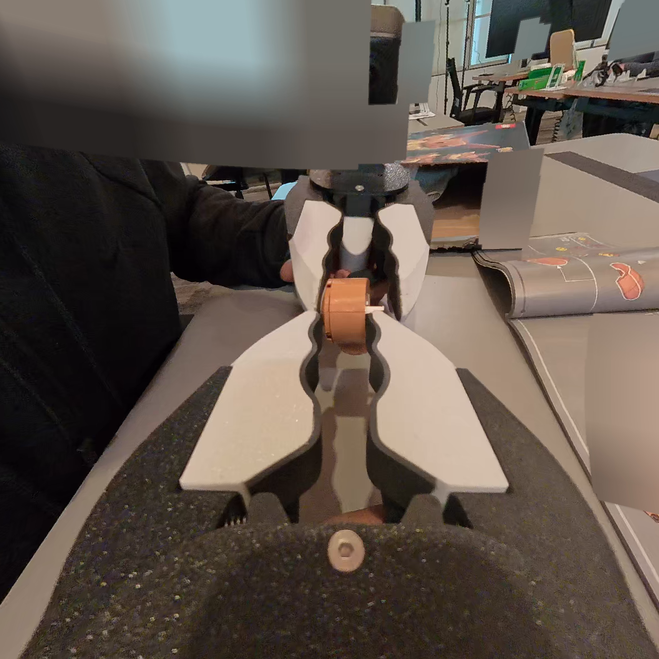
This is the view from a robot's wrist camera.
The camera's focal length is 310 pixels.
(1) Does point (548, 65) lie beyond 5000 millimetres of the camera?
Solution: No.
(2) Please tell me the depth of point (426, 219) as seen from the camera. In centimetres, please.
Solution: 20 centimetres.
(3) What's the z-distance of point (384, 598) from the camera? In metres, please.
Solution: 0.04 metres.
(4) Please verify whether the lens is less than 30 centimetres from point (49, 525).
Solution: Yes.
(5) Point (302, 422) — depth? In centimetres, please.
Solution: 8 centimetres.
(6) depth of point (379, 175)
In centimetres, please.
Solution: 22 centimetres.
